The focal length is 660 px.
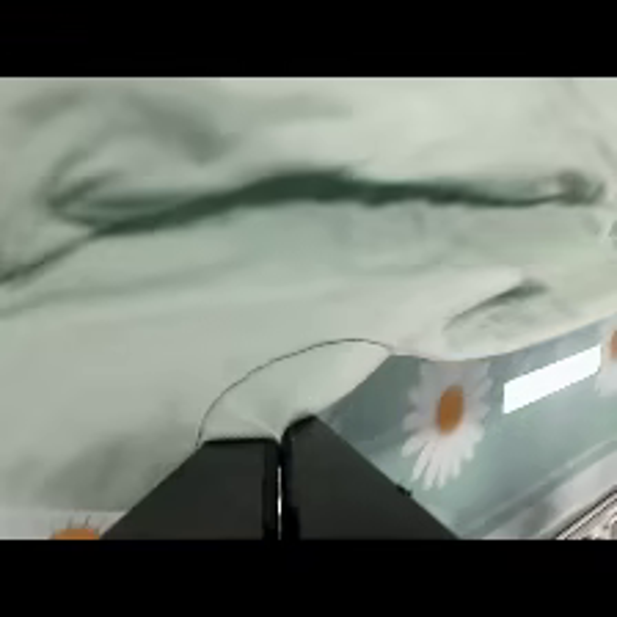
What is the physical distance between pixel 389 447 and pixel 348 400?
0.064 metres

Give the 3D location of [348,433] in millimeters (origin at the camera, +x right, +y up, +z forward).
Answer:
(40, -76, 435)

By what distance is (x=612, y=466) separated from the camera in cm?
75.0

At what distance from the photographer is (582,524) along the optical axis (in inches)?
27.99

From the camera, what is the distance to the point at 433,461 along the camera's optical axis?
509 mm

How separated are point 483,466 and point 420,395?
12.5cm

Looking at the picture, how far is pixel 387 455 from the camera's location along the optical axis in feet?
1.536

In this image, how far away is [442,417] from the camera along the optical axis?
50.7 cm

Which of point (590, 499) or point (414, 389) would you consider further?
point (590, 499)

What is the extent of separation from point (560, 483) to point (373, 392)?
0.330 meters

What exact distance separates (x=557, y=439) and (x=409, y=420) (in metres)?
0.246

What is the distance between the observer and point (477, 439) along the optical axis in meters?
0.548

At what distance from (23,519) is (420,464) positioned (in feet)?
0.991

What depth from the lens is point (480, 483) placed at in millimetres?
561

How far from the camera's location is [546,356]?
1.991ft

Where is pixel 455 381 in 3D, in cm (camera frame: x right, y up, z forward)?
(13.0, -4.8, 51.1)

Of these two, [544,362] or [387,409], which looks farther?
[544,362]

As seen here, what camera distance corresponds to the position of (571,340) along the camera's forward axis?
63.5 centimetres

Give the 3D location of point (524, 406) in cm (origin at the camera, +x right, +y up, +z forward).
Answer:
(21.2, -7.8, 59.3)

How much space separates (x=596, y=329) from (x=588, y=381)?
2.12 inches

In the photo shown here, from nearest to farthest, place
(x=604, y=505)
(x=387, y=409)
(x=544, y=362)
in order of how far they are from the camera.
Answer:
(x=387, y=409), (x=544, y=362), (x=604, y=505)

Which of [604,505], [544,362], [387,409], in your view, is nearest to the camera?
[387,409]

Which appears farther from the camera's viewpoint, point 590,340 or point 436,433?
point 590,340
